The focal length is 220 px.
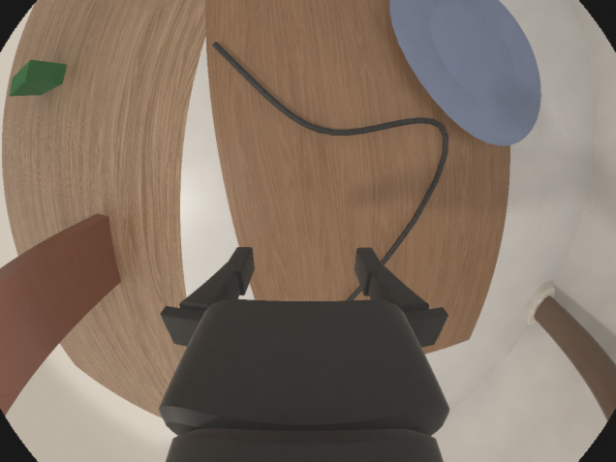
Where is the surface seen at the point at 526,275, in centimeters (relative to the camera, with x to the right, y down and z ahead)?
(36.5, 7.5, 23.6)

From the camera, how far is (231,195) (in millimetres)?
196

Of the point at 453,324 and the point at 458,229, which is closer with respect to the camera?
the point at 458,229

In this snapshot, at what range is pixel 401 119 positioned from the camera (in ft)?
0.54

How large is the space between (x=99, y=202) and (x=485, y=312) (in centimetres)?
181.5

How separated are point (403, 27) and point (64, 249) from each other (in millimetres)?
1488

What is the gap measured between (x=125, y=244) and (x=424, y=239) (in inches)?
61.09

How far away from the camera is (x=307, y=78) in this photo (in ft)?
0.52

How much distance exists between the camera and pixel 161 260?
43.43 inches

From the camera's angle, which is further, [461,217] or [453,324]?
[453,324]

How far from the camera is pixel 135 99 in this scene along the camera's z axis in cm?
77.0

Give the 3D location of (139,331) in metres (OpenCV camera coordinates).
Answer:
(-1.441, 0.865, 1.374)

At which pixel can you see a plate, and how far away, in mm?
[469,66], 137 mm

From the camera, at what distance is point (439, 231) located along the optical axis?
0.21 m

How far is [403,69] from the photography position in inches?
5.92

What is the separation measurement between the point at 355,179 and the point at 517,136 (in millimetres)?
203

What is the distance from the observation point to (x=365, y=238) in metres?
0.21
